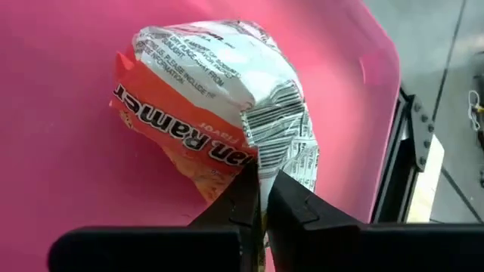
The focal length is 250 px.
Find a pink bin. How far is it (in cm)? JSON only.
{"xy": [89, 174], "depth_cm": 11.5}
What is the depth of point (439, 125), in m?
2.497
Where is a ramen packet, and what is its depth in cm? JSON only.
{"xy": [209, 97], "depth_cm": 8.3}
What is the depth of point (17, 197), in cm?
10.1
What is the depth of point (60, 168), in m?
0.109
